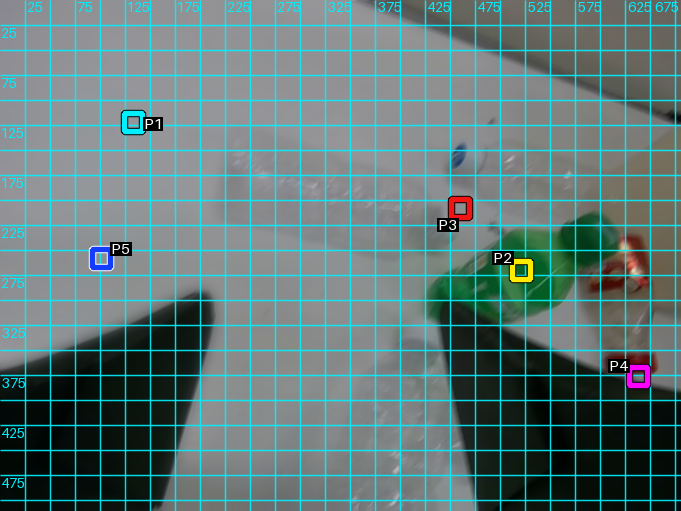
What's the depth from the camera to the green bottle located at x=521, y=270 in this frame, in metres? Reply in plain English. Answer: Maybe 0.278 m.
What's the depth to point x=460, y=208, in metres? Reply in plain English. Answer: Roughly 0.445 m from the viewpoint.
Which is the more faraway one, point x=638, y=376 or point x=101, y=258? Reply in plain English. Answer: Point x=638, y=376.
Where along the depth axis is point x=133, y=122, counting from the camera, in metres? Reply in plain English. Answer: About 0.337 m from the camera.
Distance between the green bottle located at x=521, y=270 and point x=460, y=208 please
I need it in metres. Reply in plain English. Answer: Roughly 0.178 m.
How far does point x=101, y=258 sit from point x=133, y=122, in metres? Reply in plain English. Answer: My estimate is 0.121 m.
